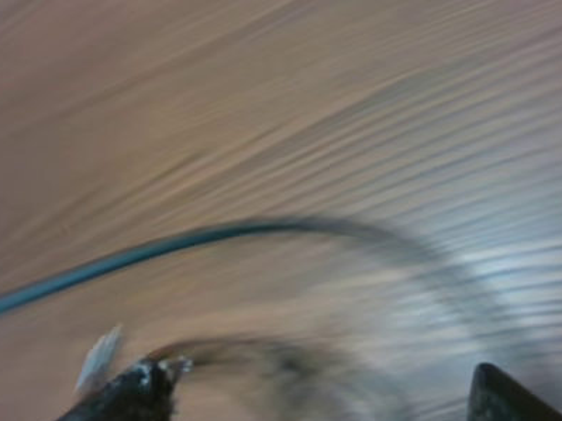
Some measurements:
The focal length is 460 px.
Let me know the depth of the point at [497, 102]. 257 millimeters
Which lies at the greater depth: the point at [165, 13] or the point at [414, 365]? the point at [165, 13]
Which one is less deep in the scene, the point at [320, 10] or the point at [82, 116]? the point at [320, 10]
how far the point at [165, 13] from the point at [99, 154] 137 millimeters
